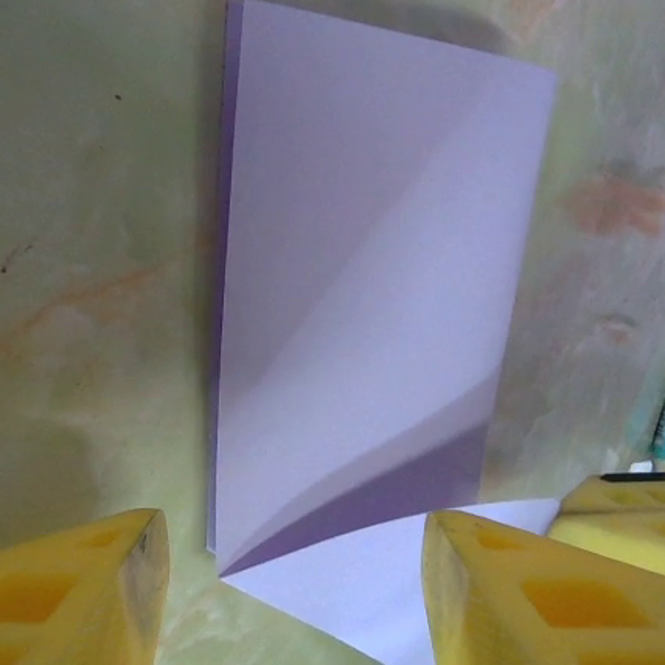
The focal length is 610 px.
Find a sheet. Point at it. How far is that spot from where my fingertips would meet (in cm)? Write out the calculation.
Where the fingertips would meet: pixel (294, 501), depth ≈ 9.5 cm
Sheet: pixel (365, 297), depth ≈ 13.1 cm
Forward = object depth - fingertip depth = 13.1 - 9.5 = 3.6 cm
Right of the fingertips ≈ 1.6 cm
Down from the fingertips ≈ -3.3 cm
Total distance = √(forward² + right² + down²) = √(3.6² + 1.6² + (-3.3)²) = 5.1 cm
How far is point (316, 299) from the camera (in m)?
0.121
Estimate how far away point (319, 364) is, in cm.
12.6
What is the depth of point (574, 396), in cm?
28.0
